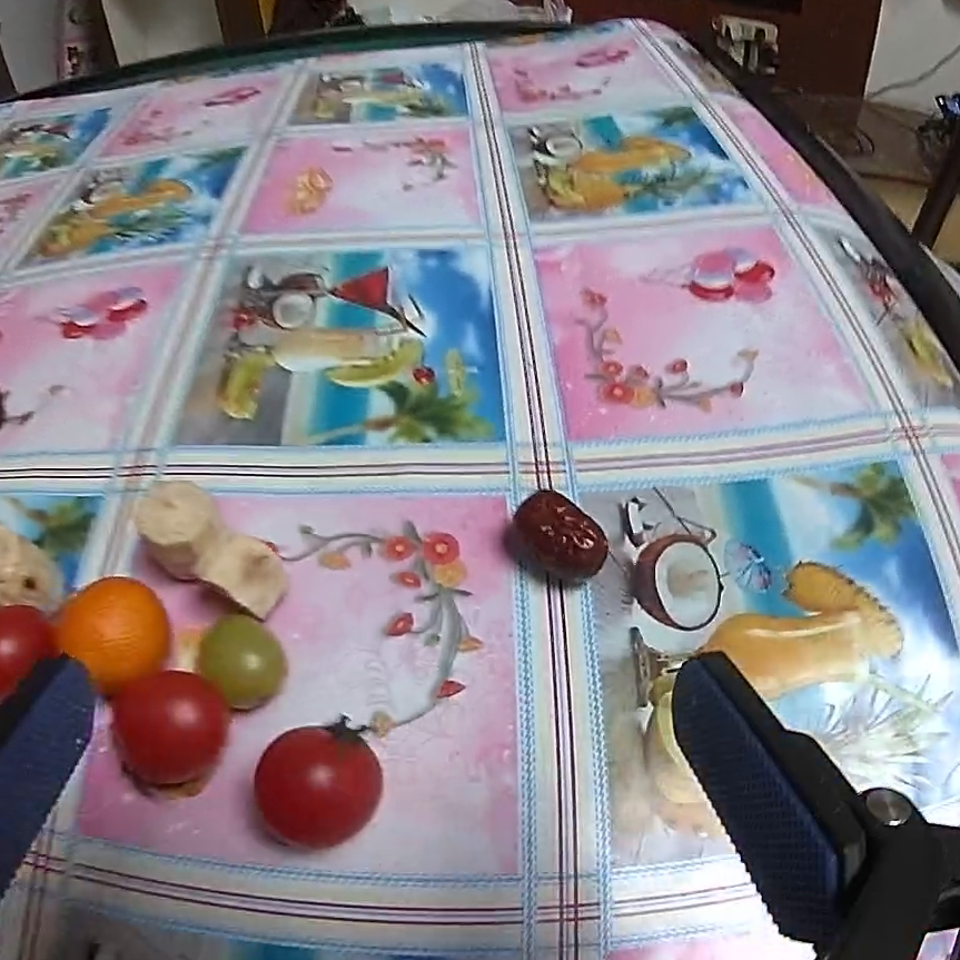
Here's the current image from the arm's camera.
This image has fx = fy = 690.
If the red tomato near (317, 780) and the dark date-looking fruit near (557, 533) swapped places, would the red tomato near (317, 780) end up farther left in the picture?
no
Is the dark date-looking fruit near (557, 533)'s center x pixel coordinate less than the red tomato near (317, 780)'s?
no
